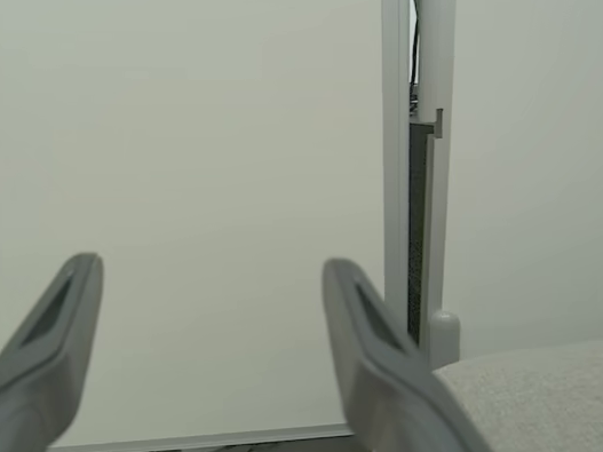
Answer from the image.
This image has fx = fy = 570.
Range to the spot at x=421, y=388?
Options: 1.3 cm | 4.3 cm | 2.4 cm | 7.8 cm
7.8 cm
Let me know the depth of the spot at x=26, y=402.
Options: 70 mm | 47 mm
70 mm
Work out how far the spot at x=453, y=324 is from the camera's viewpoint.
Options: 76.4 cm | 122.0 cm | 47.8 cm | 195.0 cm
76.4 cm
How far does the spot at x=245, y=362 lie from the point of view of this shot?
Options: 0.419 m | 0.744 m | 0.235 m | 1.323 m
0.744 m
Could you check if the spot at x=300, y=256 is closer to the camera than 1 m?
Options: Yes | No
Yes
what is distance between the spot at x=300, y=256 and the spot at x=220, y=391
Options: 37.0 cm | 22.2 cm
22.2 cm
